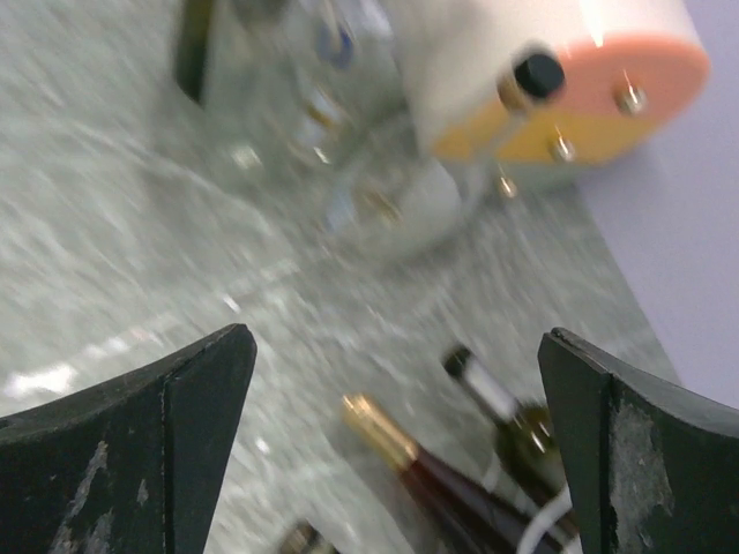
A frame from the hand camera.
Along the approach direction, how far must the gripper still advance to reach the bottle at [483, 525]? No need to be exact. Approximately 19 millimetres
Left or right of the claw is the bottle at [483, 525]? Right
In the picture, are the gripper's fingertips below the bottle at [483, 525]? No
